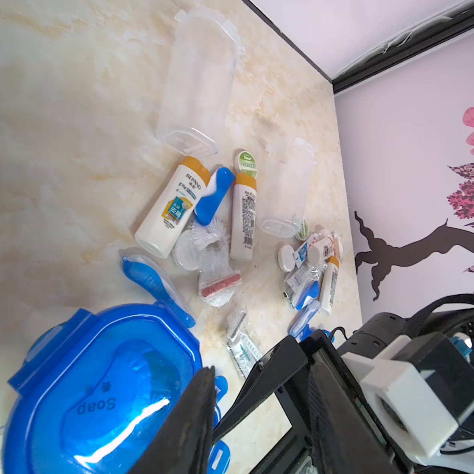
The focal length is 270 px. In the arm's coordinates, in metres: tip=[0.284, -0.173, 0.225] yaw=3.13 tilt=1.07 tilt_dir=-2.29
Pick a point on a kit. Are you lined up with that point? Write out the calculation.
Kit: at (96, 405)
Where the gripper would land, going straight down: (152, 358)
Offset right in the image: about -0.025 m
Offset up in the image: about -0.015 m
Image right, in the arm's axes = (cos(yaw), sin(yaw)) = (cos(3.13), sin(3.13)) = (-1.000, 0.012)
Image up, in the arm's axes = (-sin(yaw), cos(yaw)) = (-0.012, -1.000)
Move = offset right * image right + offset up * image up = -0.025 * (-1.000, 0.012) + (-0.015) * (-0.012, -1.000) = (0.025, 0.015) m
Goal = tip + move = (0.284, -0.173) + (0.025, 0.015) = (0.309, -0.158) m
Distance to move = sqrt(0.025^2 + 0.015^2) = 0.029 m
Lined up (within 0.02 m)? 0.029 >= 0.02, so no
